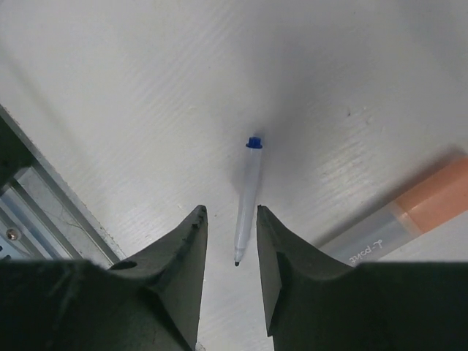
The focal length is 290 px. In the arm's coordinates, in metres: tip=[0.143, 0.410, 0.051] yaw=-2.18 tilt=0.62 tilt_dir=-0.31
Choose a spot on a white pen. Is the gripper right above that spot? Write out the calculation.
White pen: pixel (246, 210)
Spot straight below the gripper: (243, 191)
Offset right in the picture ~ 0.001 m
Offset up in the picture ~ -0.012 m
Picture right, in the arm's axes = (cos(yaw), sin(yaw)) = (cos(-2.18), sin(-2.18)) = (-0.572, -0.820)
Picture up, in the arm's axes = (-sin(yaw), cos(yaw)) = (0.820, -0.572)
Move = offset right * picture right + offset up * picture up = 0.001 * (-0.572, -0.820) + (-0.012) * (0.820, -0.572) = (-0.010, 0.006) m
Goal = tip + move = (0.143, 0.410) + (-0.010, 0.006) = (0.133, 0.416) m
Length of the move = sqrt((-0.010)**2 + 0.006**2) = 0.012 m
Lined up (within 0.02 m)? 0.012 < 0.02, so yes
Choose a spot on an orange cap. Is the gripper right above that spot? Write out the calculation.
Orange cap: pixel (437, 199)
Spot straight below the gripper: (243, 191)
Offset right in the picture ~ 0.102 m
Offset up in the picture ~ 0.009 m (measured in the arm's xy plane; from this camera angle, the point appears below the landing spot)
Picture right, in the arm's axes = (cos(yaw), sin(yaw)) = (cos(-2.18), sin(-2.18)) = (-0.572, -0.820)
Picture up, in the arm's axes = (-sin(yaw), cos(yaw)) = (0.820, -0.572)
Move = offset right * picture right + offset up * picture up = 0.102 * (-0.572, -0.820) + 0.009 * (0.820, -0.572) = (-0.051, -0.089) m
Goal = tip + move = (0.143, 0.410) + (-0.051, -0.089) = (0.092, 0.321) m
Length of the move = sqrt((-0.051)**2 + (-0.089)**2) = 0.103 m
Lined up (within 0.02 m)? 0.103 >= 0.02, so no
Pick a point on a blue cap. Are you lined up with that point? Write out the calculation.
Blue cap: pixel (254, 142)
Spot straight below the gripper: (243, 191)
Offset right in the picture ~ 0.007 m
Offset up in the picture ~ 0.032 m
Picture right, in the arm's axes = (cos(yaw), sin(yaw)) = (cos(-2.18), sin(-2.18)) = (-0.572, -0.820)
Picture up, in the arm's axes = (-sin(yaw), cos(yaw)) = (0.820, -0.572)
Move = offset right * picture right + offset up * picture up = 0.007 * (-0.572, -0.820) + 0.032 * (0.820, -0.572) = (0.022, -0.024) m
Goal = tip + move = (0.143, 0.410) + (0.022, -0.024) = (0.165, 0.386) m
Length of the move = sqrt(0.022**2 + (-0.024)**2) = 0.033 m
Lined up (within 0.02 m)? 0.033 >= 0.02, so no
